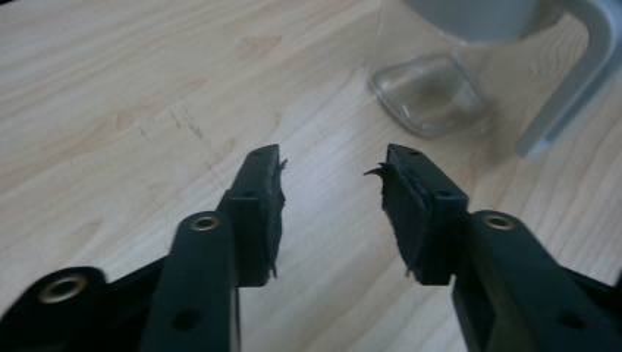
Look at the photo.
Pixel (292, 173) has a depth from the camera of 18.0 centimeters.
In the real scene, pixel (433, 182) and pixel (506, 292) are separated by 3.3 centimeters, point to point.
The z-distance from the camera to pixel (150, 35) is 24.7 centimeters.
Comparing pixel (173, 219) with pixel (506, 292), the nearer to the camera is pixel (506, 292).
